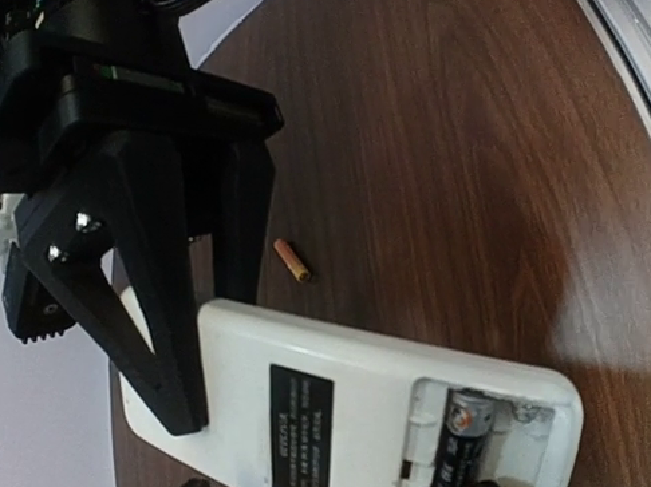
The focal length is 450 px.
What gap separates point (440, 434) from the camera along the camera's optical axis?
0.083 meters

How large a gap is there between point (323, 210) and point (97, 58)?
0.805ft

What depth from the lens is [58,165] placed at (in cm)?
9.9

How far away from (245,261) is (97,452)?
0.644 metres

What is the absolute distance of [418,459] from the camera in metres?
0.085

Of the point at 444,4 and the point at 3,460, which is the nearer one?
the point at 444,4

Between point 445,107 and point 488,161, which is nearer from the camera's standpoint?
point 488,161

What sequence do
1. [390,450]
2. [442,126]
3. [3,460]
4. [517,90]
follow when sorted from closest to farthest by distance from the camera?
1. [390,450]
2. [517,90]
3. [442,126]
4. [3,460]

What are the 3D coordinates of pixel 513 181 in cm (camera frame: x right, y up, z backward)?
(10.1, 3.4, -22.7)

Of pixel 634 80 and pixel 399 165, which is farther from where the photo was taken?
pixel 399 165

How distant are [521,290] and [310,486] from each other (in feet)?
0.521

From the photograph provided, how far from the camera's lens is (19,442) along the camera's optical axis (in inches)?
20.07

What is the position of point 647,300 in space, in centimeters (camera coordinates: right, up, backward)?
(14.4, -2.3, -16.5)

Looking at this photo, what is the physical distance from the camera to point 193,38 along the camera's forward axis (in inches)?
23.38

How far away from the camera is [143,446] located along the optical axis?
0.494 metres

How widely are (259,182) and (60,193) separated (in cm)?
5.9

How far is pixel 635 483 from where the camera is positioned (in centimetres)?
14.8

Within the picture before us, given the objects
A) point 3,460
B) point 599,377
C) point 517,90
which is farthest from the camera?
point 3,460

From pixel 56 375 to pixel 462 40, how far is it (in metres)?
0.683

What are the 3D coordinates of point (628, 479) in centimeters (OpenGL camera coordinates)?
(13.6, -10.4, -15.1)

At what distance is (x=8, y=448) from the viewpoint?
1.621 feet

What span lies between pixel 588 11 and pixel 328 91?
211mm

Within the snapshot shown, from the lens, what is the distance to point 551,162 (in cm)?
21.3
